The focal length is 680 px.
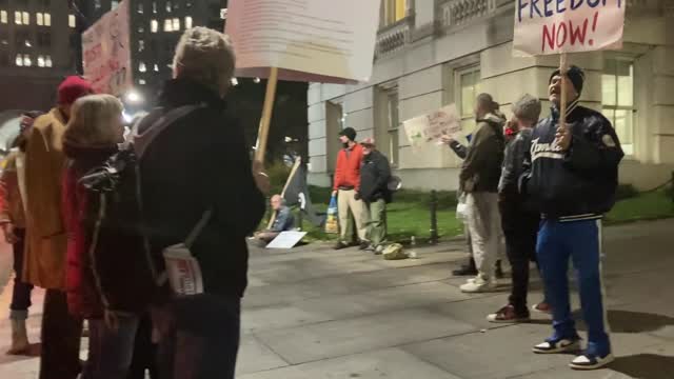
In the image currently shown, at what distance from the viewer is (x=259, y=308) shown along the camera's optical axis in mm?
7160

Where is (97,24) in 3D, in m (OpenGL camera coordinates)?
(-3.40, 2.34, -9.59)

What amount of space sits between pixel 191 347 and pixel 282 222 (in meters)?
10.7

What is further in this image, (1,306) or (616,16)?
(1,306)

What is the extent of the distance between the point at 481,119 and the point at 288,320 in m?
2.98

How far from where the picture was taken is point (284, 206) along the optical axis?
1349 centimetres

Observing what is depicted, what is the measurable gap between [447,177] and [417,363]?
11834mm

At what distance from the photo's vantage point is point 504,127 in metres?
7.50

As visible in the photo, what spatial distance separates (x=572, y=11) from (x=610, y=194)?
1.40 metres

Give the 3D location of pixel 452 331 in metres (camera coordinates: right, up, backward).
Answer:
(1.00, -1.22, -5.84)

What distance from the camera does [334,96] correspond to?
23.6 meters

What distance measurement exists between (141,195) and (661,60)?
47.9ft

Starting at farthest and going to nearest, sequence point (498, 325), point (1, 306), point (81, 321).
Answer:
point (1, 306) → point (498, 325) → point (81, 321)

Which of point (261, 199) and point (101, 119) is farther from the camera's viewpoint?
point (101, 119)

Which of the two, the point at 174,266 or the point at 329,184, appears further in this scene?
the point at 329,184

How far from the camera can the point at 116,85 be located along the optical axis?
8820 millimetres

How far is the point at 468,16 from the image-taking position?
15.8 metres

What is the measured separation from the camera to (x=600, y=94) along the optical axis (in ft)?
46.5

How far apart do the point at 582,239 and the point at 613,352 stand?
3.24 feet

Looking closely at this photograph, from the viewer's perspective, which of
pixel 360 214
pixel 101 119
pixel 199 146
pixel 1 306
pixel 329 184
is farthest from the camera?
pixel 329 184

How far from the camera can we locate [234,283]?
2.69 m

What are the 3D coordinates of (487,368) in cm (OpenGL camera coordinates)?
(106, -126, -476)

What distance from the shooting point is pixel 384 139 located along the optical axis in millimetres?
20359
